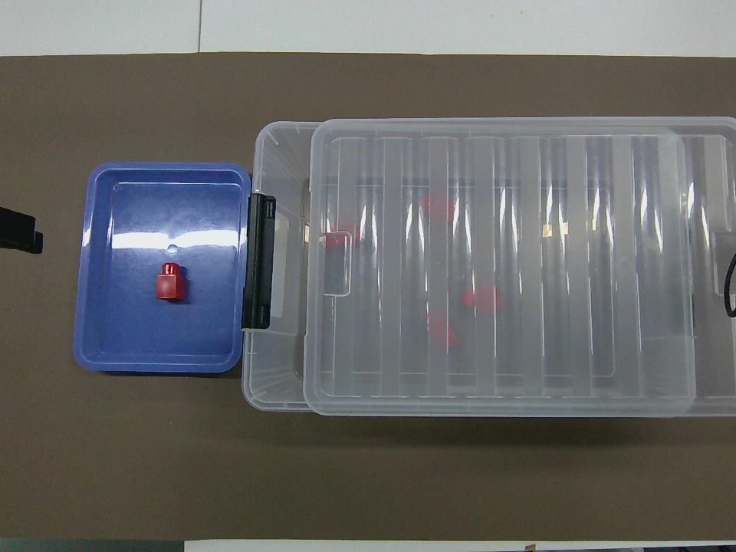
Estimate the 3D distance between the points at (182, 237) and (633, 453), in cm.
80.1
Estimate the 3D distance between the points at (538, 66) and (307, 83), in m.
0.394
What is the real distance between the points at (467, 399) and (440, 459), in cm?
20.1
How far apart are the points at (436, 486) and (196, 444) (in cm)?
37.9
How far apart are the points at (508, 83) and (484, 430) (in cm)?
57.7
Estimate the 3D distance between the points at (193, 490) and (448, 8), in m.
0.898
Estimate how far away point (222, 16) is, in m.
0.910
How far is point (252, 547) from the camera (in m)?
0.811
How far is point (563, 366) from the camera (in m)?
0.668
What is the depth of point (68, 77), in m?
0.897
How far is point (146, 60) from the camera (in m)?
0.899
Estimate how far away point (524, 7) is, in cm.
91.5
